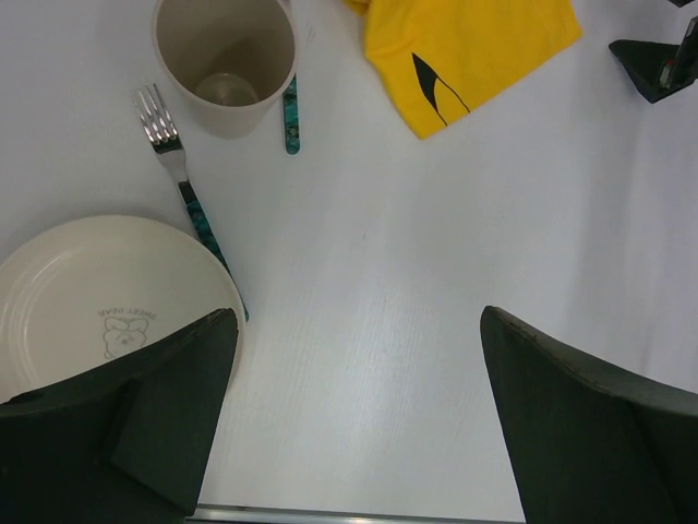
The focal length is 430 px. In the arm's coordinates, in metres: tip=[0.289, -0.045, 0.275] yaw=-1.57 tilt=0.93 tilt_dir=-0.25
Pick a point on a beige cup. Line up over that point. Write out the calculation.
Beige cup: at (226, 51)
Where the gripper would land: (273, 287)
Gap right in the picture: about -0.045 m
Gap up in the picture: about 0.192 m
Picture right, in the arm's axes = (cos(yaw), sin(yaw)) = (cos(-1.57), sin(-1.57)) = (0.001, -1.000)
Picture up, in the arm's axes = (-sin(yaw), cos(yaw)) = (1.000, 0.001)
Move = gap right * picture right + gap up * picture up = -0.045 * (0.001, -1.000) + 0.192 * (1.000, 0.001) = (0.192, 0.045) m
Goal = tip + move = (0.289, -0.045) + (0.192, 0.045) = (0.481, 0.000) m
Length of the move = sqrt(0.192^2 + 0.045^2) = 0.197 m
Lined up before moving (within 0.02 m)? 0.197 >= 0.02, so no
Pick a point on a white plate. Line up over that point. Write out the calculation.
White plate: at (100, 286)
Where the gripper would land: (273, 287)
Gap right in the picture: about -0.143 m
Gap up in the picture: about 0.002 m
Picture right, in the arm's axes = (cos(yaw), sin(yaw)) = (cos(-1.57), sin(-1.57)) = (0.001, -1.000)
Picture up, in the arm's axes = (-sin(yaw), cos(yaw)) = (1.000, 0.001)
Move = gap right * picture right + gap up * picture up = -0.143 * (0.001, -1.000) + 0.002 * (1.000, 0.001) = (0.002, 0.143) m
Goal = tip + move = (0.289, -0.045) + (0.002, 0.143) = (0.291, 0.098) m
Length of the move = sqrt(0.002^2 + 0.143^2) = 0.143 m
Lined up before moving (within 0.02 m)? 0.143 >= 0.02, so no
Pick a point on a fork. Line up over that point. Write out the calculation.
Fork: at (164, 135)
Where the gripper would land: (273, 287)
Gap right in the picture: about -0.095 m
Gap up in the picture: about 0.131 m
Picture right, in the arm's axes = (cos(yaw), sin(yaw)) = (cos(-1.57), sin(-1.57)) = (0.001, -1.000)
Picture up, in the arm's axes = (-sin(yaw), cos(yaw)) = (1.000, 0.001)
Move = gap right * picture right + gap up * picture up = -0.095 * (0.001, -1.000) + 0.131 * (1.000, 0.001) = (0.131, 0.095) m
Goal = tip + move = (0.289, -0.045) + (0.131, 0.095) = (0.420, 0.050) m
Length of the move = sqrt(0.131^2 + 0.095^2) = 0.162 m
Lined up before moving (within 0.02 m)? 0.162 >= 0.02, so no
